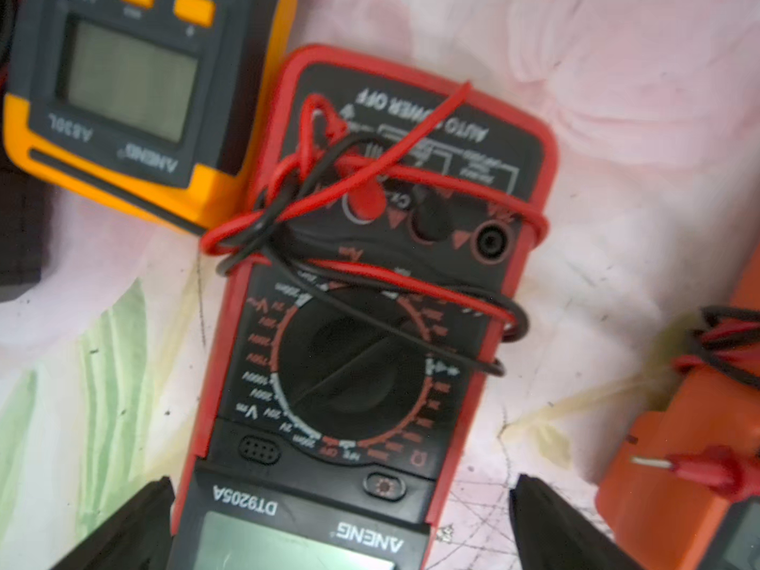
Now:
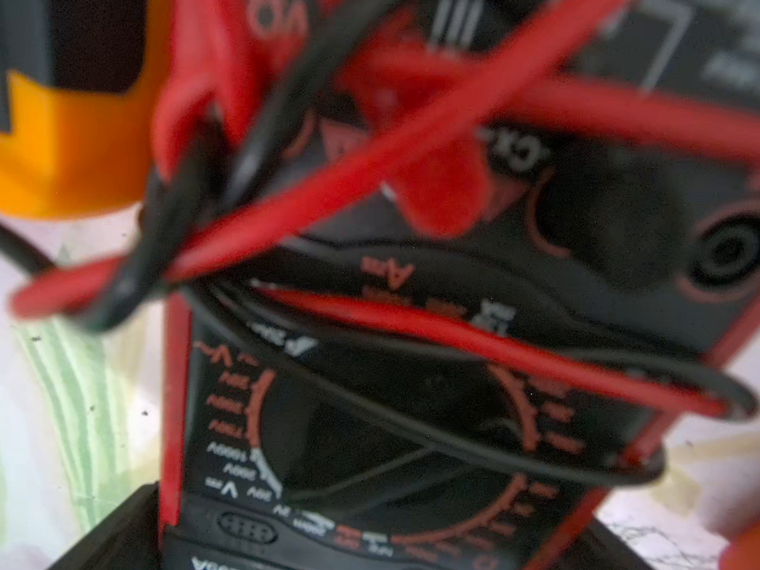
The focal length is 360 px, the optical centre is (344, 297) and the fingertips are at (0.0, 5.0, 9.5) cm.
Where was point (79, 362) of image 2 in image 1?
[123, 370]
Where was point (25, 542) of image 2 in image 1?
out of view
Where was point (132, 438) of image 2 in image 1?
[151, 440]
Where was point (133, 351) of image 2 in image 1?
[168, 360]
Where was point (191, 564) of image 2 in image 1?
[212, 493]
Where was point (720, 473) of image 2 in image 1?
[576, 427]
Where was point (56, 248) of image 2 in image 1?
[130, 285]
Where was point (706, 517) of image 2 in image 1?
[581, 468]
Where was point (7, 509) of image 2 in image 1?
[4, 539]
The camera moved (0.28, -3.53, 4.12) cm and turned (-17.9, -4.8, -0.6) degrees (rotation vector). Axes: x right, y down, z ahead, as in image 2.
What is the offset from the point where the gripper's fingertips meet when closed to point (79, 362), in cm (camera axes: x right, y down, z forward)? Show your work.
In image 1: (123, 370)
Lens distortion: small
Without the rotation = (123, 370) rotated by (17.9, 4.8, 0.6) degrees = (165, 254)
Parallax in y = 254 − 362 = -108 px
Pixels from centre = 254 − 297 = -43 px
Depth = (focal length × move down − pixels from centre × move ahead) ÷ parallax = (360 × (-3.53) − (-43) × 4.12) ÷ (-108) = (-1270.8 − (-177.16)) ÷ (-108) = -1093.64 ÷ (-108) = 10.1 cm
Right of the camera = (x − centre x) × depth ÷ focal length = (79 − 344) × 10.1 ÷ 360 = -7.4 cm
Down from the camera = (y − centre y) × depth ÷ focal length = (362 − 297) × 10.1 ÷ 360 = 1.8 cm
Offset = (right, down, depth) − fingertips = (-7.4, 1.8, 10.1) − (0.0, 5.0, 9.5) = (-7.4, -3.2, 0.6) cm
Is that point where the fingertips would close? no
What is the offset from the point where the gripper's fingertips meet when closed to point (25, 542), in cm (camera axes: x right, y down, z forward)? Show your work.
In image 1: out of view, so can't triangulate
Estimated depth ≈ 14.5 cm
Right of the camera ≈ -12.8 cm
Down from the camera ≈ 9.3 cm
Offset = (right, down, depth) − fingertips = (-12.8, 9.3, 14.5) − (0.0, 5.0, 9.5) = (-12.8, 4.3, 5.0) cm
Is that point where the fingertips would close? no
